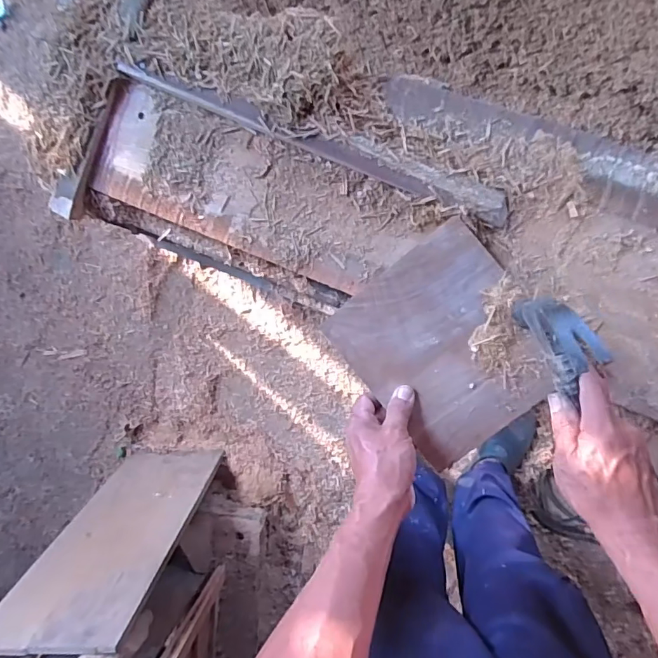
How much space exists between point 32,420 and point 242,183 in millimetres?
1173

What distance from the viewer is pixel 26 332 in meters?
1.294

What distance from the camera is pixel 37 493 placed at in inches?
54.05

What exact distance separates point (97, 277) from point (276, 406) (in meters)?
0.582

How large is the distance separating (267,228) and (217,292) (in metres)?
0.746

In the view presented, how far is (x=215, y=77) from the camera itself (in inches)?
19.78

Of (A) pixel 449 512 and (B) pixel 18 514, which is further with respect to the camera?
(B) pixel 18 514

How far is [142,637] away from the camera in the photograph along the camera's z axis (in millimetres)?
809

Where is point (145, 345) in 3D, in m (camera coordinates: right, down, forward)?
(-0.493, 0.043, 1.276)

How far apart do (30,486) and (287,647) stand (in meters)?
1.354

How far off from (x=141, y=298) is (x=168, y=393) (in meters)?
0.265

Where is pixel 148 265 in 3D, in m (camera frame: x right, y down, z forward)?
(-0.467, -0.165, 1.229)

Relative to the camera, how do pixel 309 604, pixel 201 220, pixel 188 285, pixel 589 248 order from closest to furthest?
1. pixel 309 604
2. pixel 589 248
3. pixel 201 220
4. pixel 188 285

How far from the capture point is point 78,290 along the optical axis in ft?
4.189

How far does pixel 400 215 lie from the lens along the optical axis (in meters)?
0.499

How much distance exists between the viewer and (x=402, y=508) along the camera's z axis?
43.2cm

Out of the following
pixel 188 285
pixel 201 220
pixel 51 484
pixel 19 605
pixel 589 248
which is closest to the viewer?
pixel 589 248

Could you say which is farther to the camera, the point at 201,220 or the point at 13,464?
the point at 13,464

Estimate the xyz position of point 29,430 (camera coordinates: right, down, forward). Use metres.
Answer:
(-0.845, 0.288, 1.342)

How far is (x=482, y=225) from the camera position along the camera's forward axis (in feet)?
1.581

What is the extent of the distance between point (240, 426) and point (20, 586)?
0.547 metres

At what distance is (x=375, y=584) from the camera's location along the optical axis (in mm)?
388

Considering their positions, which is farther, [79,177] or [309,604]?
[79,177]
